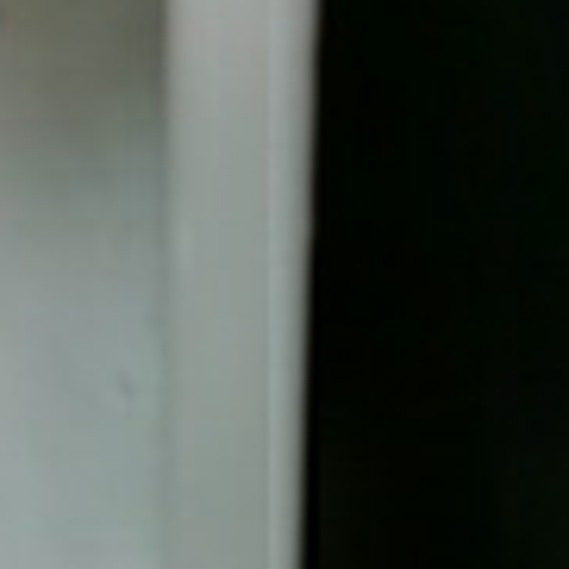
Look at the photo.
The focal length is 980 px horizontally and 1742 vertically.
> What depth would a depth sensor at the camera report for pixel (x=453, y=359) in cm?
8.7 cm.
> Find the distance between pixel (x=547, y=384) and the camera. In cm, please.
8.9 cm.
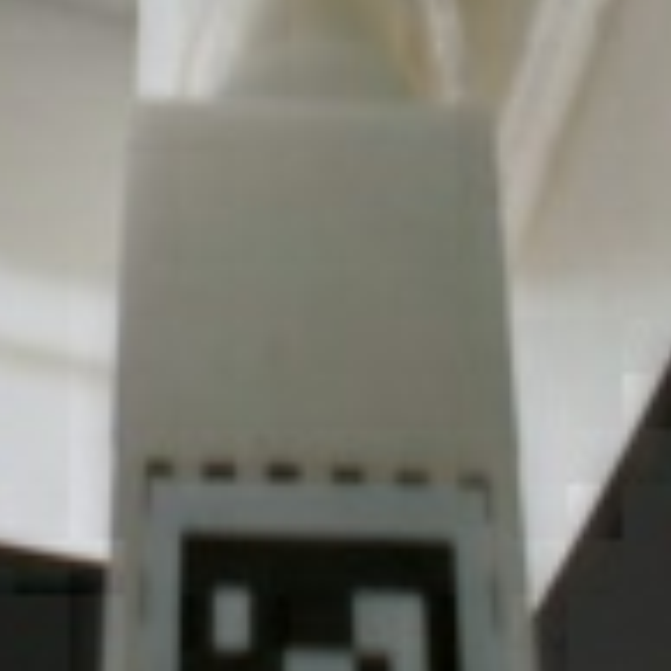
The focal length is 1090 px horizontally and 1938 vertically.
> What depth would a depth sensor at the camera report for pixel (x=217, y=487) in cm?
8.1 cm.
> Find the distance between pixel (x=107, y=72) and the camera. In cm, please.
13.0 cm.
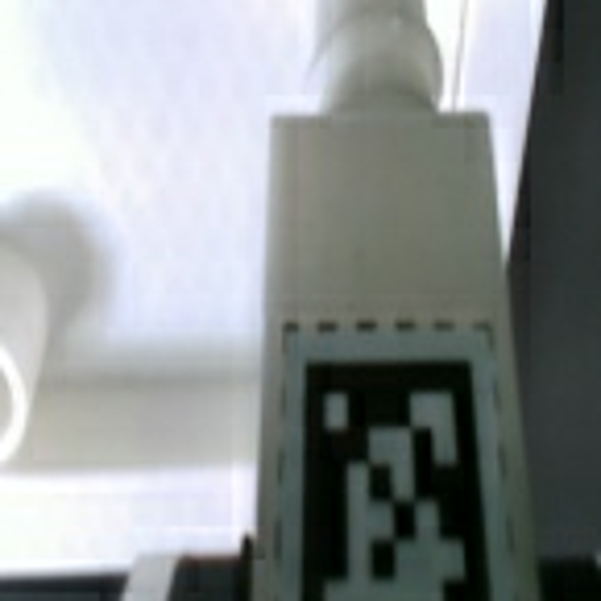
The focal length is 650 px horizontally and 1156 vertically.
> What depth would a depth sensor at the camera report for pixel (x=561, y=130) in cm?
21.3 cm.
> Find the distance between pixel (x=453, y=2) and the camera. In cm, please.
16.8 cm.
